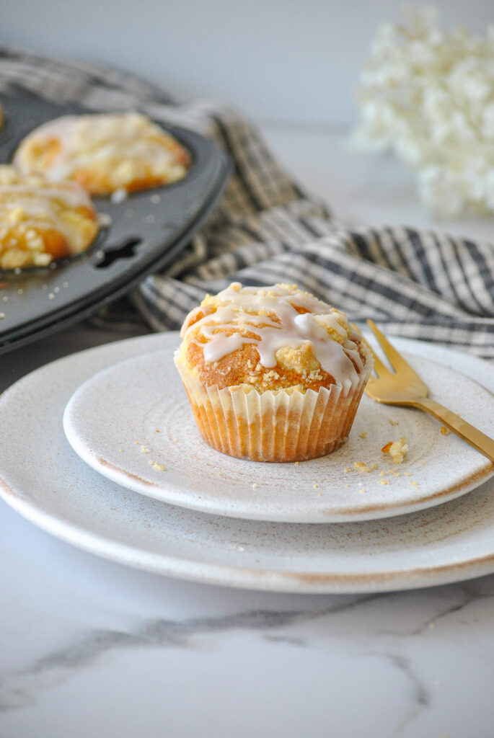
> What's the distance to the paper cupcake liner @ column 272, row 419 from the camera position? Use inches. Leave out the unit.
16.0
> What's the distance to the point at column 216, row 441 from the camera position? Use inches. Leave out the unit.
16.2
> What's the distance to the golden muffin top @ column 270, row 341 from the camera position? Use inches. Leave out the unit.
16.0
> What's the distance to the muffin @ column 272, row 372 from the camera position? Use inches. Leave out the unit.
15.9
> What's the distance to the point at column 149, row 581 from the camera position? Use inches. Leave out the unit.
14.1
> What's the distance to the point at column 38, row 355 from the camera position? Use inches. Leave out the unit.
20.9
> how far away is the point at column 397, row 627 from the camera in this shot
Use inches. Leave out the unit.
13.6
